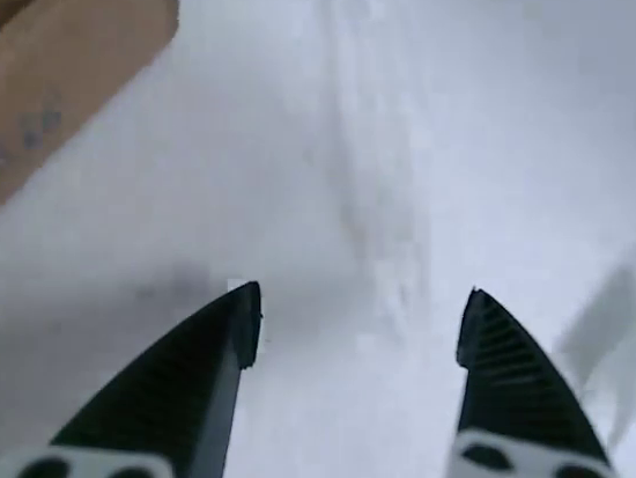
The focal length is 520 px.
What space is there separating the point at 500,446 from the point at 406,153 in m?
0.109

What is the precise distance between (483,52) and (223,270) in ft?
0.368

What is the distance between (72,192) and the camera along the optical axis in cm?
15.4

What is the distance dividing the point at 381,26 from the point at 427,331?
0.334 ft

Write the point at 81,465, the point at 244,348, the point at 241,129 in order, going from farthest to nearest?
the point at 241,129 → the point at 244,348 → the point at 81,465

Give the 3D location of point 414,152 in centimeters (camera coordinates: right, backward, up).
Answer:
(3.2, -17.2, 2.9)

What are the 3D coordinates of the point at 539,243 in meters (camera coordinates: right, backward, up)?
(0.076, -0.180, -0.002)

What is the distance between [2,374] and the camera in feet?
0.492

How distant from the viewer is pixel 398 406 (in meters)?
0.176

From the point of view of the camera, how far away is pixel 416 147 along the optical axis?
0.566 feet

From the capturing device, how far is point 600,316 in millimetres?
185

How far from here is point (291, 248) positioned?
16.7 cm

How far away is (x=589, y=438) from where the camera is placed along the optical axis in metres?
0.087

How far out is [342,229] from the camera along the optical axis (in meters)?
0.170

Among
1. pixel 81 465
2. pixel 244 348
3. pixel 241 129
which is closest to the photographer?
pixel 81 465

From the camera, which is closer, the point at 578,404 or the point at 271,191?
the point at 578,404

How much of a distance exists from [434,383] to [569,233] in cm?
6.9

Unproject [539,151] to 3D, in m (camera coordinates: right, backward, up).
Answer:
(0.075, -0.178, 0.030)

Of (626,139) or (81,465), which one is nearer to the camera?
(81,465)

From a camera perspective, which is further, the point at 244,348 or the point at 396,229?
the point at 396,229

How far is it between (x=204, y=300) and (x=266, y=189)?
40mm

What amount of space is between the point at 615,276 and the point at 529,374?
0.106 m

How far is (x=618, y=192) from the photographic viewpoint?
182 mm
